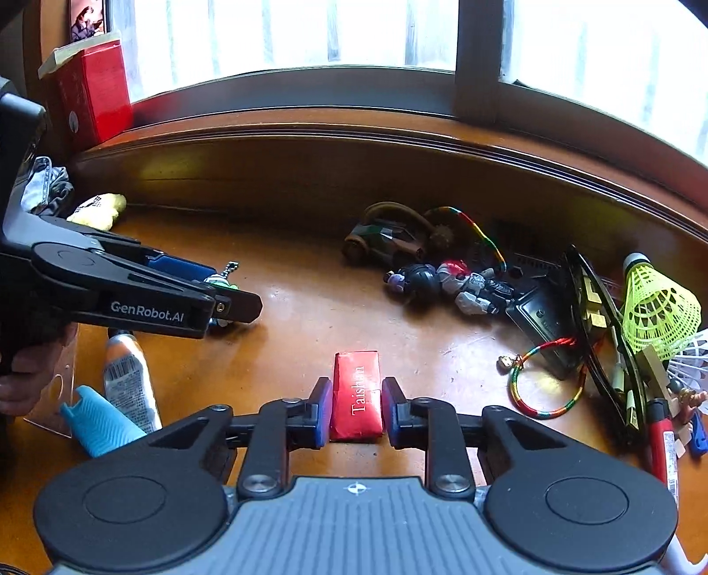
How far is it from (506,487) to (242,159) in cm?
31.2

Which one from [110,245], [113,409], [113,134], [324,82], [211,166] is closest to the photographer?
[113,409]

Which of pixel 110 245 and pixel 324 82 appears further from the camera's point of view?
pixel 324 82

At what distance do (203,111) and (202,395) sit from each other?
434 mm

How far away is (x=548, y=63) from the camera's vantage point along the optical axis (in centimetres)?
28.7

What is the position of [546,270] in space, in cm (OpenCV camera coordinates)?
(14.2, -2.9, 22.0)

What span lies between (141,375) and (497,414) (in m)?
0.187

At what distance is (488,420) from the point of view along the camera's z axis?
83mm

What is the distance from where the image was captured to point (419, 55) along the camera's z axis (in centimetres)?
34.9

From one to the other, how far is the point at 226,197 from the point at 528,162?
0.922 feet

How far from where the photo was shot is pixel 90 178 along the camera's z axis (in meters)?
0.372

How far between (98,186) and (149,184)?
157 mm

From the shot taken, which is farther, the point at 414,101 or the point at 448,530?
the point at 414,101

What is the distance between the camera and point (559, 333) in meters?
0.186

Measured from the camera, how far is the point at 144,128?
388mm

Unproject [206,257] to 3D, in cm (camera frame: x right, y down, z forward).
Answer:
(-13.4, -4.5, 26.8)

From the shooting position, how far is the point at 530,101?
234 mm

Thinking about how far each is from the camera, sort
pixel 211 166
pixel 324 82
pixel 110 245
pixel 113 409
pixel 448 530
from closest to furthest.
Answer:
pixel 448 530, pixel 113 409, pixel 110 245, pixel 211 166, pixel 324 82

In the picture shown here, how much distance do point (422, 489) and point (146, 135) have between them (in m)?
0.472

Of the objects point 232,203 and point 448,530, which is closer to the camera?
point 448,530

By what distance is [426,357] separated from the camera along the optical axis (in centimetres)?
19.0

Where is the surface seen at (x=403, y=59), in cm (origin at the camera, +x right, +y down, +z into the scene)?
(6.3, -34.6, 36.0)

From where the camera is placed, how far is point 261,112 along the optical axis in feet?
1.035
